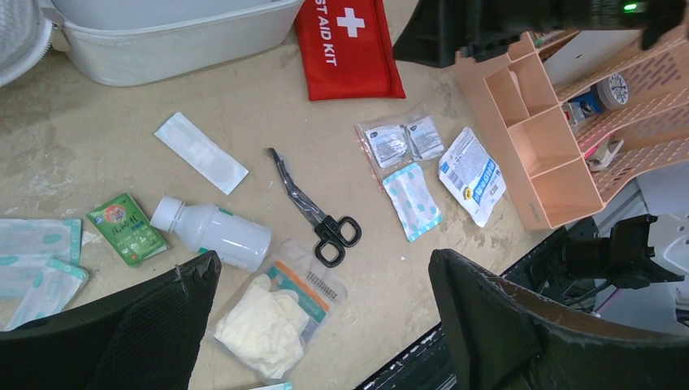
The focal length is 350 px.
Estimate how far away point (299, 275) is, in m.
0.37
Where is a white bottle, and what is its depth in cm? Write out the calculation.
Position in the image: (209, 227)
Endpoints: (156, 210), (266, 251)
Size in the image = √((266 - 156)² + (251 - 210)²) = 117 px
True size ≈ 9.8 cm
Depth = focal length × true size / size in the image = 350 × 9.8 / 117 = 29.3 cm
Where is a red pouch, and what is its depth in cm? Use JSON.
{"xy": [350, 68], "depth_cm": 41.8}
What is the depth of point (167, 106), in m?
0.34
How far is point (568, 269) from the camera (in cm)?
54.0
